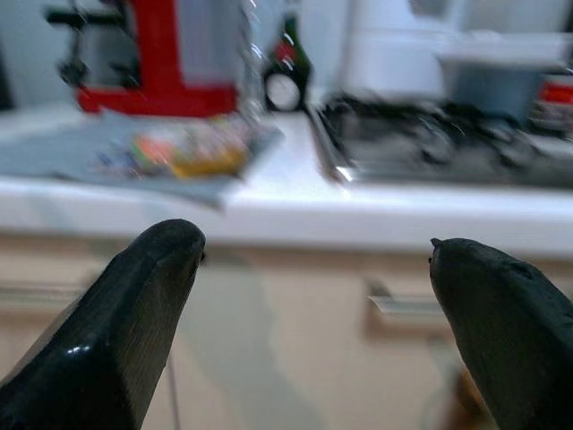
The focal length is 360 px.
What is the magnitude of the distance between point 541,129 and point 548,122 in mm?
14

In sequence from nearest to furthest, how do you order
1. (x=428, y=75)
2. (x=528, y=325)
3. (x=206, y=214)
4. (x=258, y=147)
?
(x=528, y=325) → (x=206, y=214) → (x=258, y=147) → (x=428, y=75)

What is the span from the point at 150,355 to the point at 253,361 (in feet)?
1.000

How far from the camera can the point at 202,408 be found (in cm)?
38.3

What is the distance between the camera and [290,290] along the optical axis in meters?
0.317

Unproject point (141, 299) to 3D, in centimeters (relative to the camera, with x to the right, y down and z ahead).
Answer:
(-2.6, 1.6, 6.6)

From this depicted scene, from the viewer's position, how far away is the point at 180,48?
55.7cm

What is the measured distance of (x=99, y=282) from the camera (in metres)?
0.067

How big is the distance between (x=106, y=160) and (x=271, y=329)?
0.207m

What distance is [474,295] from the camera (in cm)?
8.2

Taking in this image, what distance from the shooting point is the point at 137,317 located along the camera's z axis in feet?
0.213

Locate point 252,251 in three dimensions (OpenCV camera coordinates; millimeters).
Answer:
(-24, 33, 300)

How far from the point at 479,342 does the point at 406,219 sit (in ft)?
0.671

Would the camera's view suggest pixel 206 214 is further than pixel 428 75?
No

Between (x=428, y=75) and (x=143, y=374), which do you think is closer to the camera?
(x=143, y=374)

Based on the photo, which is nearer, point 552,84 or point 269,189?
point 269,189

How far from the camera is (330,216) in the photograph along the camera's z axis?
0.276 m

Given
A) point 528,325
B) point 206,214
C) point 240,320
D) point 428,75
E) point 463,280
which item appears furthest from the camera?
point 428,75

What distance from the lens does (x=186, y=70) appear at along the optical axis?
1.869 ft

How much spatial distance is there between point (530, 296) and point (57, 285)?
1.171ft

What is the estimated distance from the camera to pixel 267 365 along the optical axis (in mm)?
355

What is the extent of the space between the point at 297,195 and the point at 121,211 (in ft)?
0.449

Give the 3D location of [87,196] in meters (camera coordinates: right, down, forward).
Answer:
(-0.150, -0.011, 0.279)
